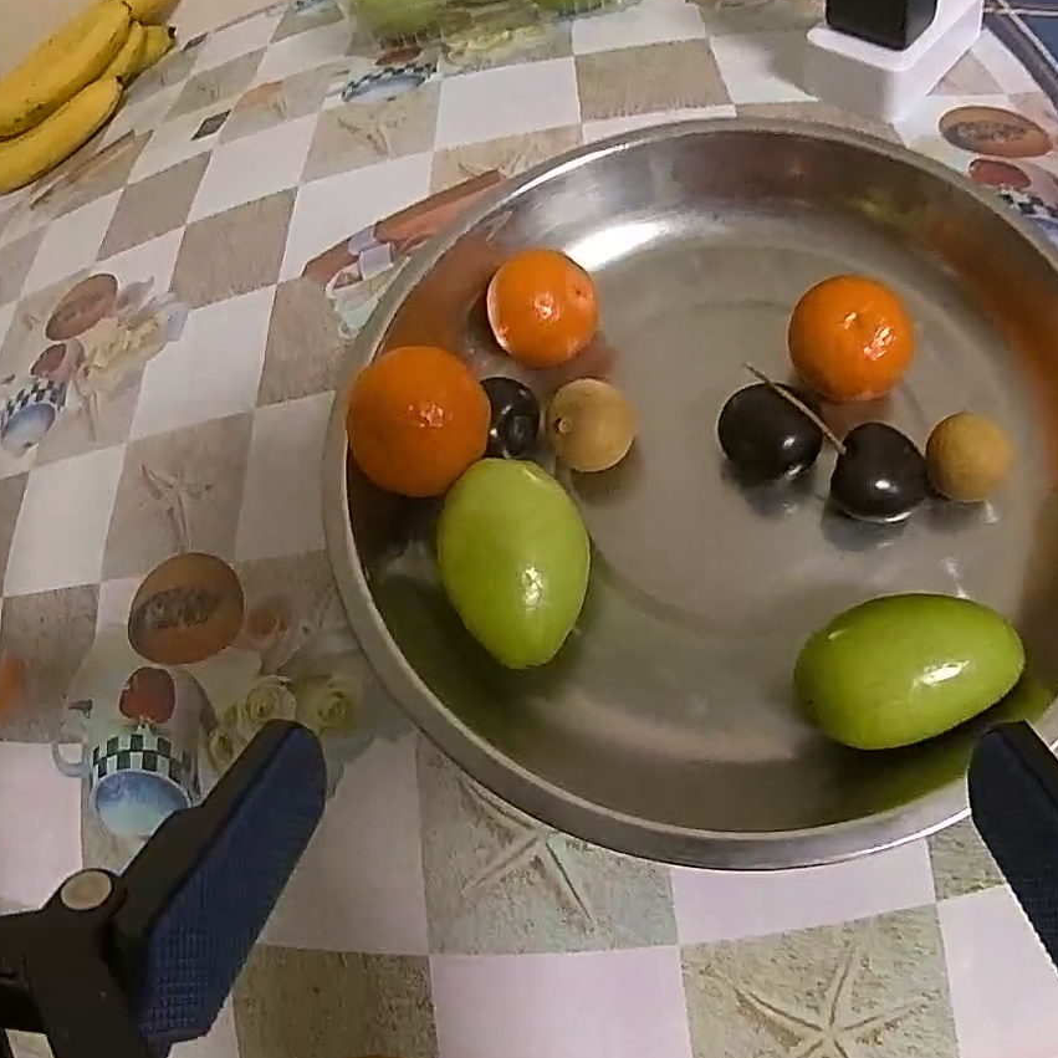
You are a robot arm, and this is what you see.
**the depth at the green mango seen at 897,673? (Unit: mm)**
161 millimetres

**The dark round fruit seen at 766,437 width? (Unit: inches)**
1 inch

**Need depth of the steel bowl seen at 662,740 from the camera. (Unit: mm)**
191 millimetres

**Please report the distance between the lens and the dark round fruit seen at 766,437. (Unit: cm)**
20 centimetres

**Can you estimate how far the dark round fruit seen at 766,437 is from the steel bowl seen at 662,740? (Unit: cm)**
8 centimetres

